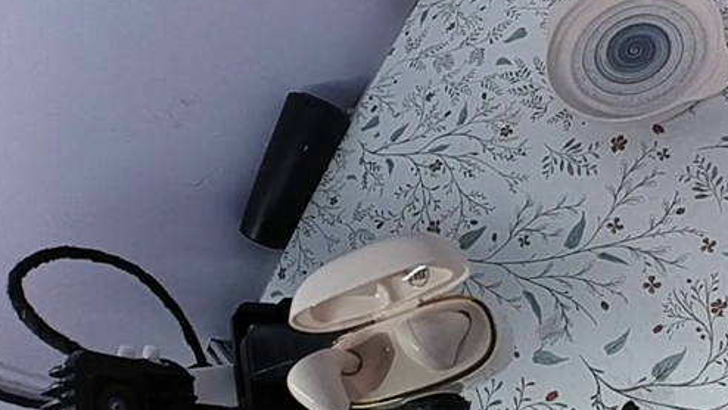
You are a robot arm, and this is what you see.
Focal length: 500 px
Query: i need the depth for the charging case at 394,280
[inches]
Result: 5.0
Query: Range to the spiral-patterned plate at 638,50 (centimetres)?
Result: 45.2
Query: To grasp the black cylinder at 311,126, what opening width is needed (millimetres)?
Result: 82
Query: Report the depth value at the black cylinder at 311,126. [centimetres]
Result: 65.1
